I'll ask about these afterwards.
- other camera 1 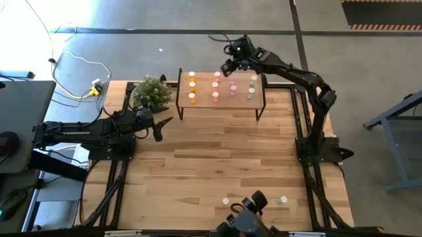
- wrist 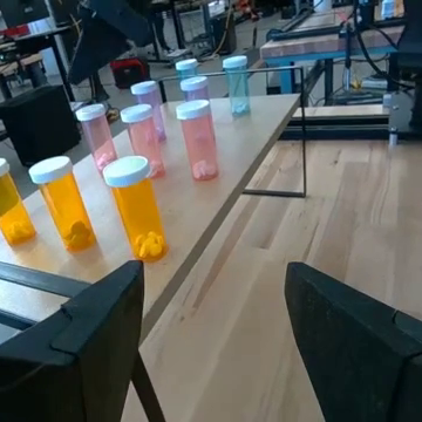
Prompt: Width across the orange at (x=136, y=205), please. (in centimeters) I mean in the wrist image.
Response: 2 centimeters

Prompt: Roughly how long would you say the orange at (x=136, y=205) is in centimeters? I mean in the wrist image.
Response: 7 centimeters

